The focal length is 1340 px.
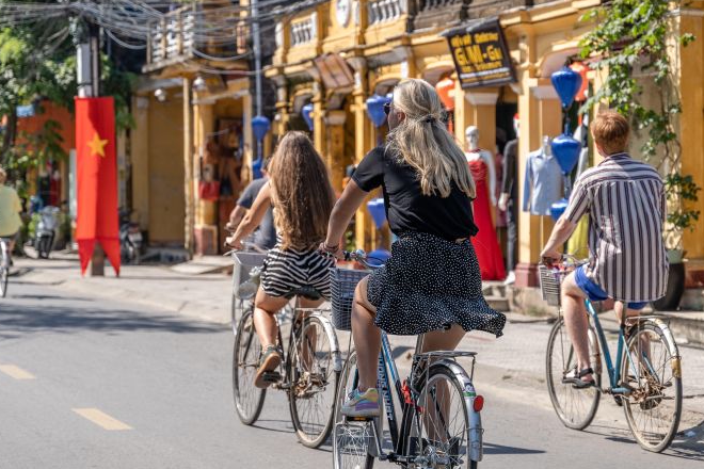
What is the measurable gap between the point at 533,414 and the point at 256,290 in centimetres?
213

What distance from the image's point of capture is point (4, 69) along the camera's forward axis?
29.1 m

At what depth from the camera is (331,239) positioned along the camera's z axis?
617 cm

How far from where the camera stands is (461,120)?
18927 mm

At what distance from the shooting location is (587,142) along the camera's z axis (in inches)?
632

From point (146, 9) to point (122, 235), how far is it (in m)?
8.53

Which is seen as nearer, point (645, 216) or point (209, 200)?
point (645, 216)

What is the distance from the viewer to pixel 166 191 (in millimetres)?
33533

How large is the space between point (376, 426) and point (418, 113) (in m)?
1.40

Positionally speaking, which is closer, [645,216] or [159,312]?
[645,216]

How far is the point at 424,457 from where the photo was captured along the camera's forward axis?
18.2ft

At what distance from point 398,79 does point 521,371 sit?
1062cm

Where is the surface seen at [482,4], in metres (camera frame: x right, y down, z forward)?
(1.79, -3.14, 18.23)

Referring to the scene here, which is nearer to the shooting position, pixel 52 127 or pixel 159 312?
pixel 159 312

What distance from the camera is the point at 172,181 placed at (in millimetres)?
33654

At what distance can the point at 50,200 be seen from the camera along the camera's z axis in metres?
38.8

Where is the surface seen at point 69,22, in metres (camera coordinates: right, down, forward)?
(-6.00, -4.51, 28.65)

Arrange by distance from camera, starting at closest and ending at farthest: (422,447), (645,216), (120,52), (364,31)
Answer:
(422,447) < (645,216) < (364,31) < (120,52)

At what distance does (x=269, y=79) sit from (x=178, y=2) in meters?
3.81

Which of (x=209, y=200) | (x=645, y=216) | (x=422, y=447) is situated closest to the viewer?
(x=422, y=447)

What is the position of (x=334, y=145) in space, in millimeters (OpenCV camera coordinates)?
(-312, -1581, 23753)

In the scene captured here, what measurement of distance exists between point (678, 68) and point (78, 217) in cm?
1208

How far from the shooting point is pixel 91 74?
2368 centimetres
